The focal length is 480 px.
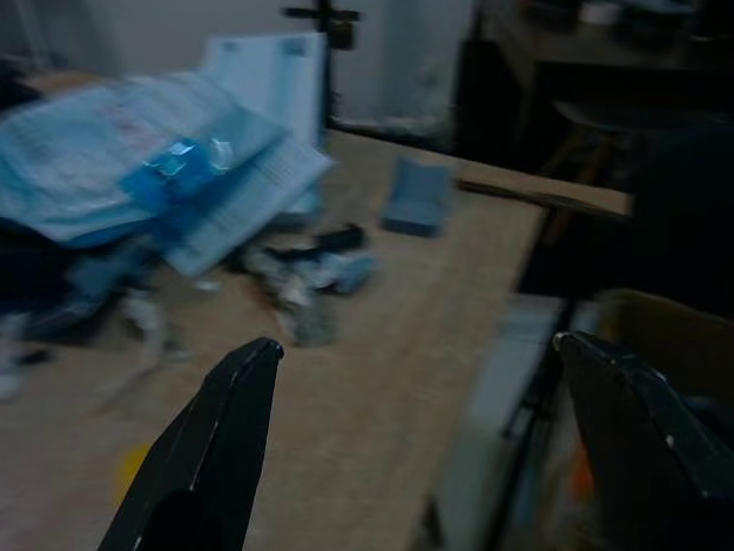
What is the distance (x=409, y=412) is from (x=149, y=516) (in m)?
0.19

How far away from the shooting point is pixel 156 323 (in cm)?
28.2

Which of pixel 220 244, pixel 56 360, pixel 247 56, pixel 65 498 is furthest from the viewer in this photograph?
pixel 247 56

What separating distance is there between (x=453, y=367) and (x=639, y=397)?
185 mm

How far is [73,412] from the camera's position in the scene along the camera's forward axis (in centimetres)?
23.6

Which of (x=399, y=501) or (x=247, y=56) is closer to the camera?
(x=399, y=501)

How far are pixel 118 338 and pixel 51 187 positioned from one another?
10.8cm

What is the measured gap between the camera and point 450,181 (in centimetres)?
39.7

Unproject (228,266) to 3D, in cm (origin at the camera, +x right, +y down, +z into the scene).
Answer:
(-9.0, -0.6, 31.5)

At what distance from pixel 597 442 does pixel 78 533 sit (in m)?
0.20

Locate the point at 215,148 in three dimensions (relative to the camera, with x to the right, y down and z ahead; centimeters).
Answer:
(-10.4, -8.7, 33.2)

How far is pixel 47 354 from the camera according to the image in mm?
264

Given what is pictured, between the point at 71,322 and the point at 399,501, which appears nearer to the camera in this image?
the point at 399,501

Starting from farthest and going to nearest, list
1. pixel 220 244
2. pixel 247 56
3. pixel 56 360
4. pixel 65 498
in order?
pixel 247 56
pixel 220 244
pixel 56 360
pixel 65 498

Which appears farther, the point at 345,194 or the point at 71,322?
the point at 345,194

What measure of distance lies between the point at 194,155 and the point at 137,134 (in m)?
0.05

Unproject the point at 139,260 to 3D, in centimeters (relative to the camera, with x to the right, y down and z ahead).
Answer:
(-15.1, -1.0, 32.1)

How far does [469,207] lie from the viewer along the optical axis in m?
0.39

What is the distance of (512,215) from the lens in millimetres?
382

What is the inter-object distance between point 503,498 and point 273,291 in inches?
27.46

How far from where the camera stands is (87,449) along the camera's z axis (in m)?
0.22

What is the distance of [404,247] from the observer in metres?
0.34

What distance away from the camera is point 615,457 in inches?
3.25
